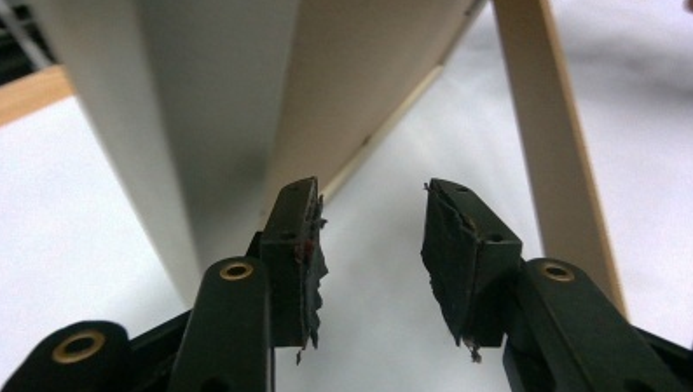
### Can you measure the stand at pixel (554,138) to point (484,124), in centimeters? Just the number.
13.0

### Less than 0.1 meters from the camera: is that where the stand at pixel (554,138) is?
nope

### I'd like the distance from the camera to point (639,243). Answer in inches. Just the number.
8.2

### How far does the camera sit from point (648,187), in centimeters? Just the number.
23.2

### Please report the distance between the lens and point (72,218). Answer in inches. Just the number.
8.7

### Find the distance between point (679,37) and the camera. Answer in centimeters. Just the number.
33.7

